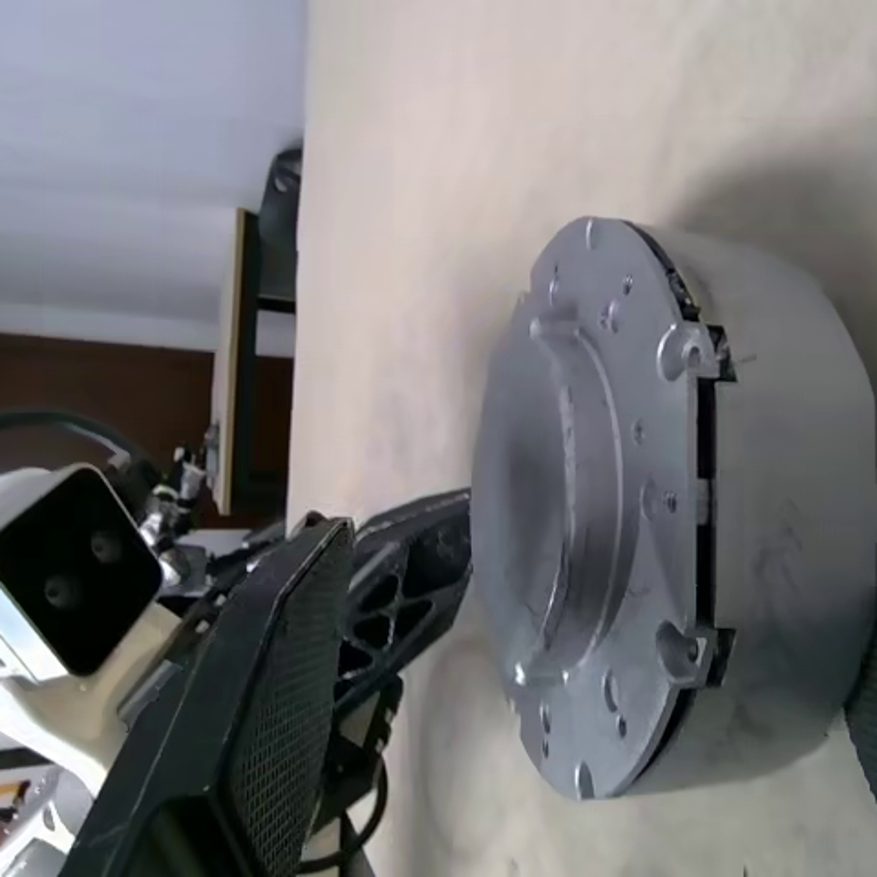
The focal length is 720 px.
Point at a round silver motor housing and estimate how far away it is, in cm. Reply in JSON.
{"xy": [678, 501], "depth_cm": 7.5}
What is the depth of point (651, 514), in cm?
8.1
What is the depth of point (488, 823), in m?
0.21
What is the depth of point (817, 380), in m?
0.08
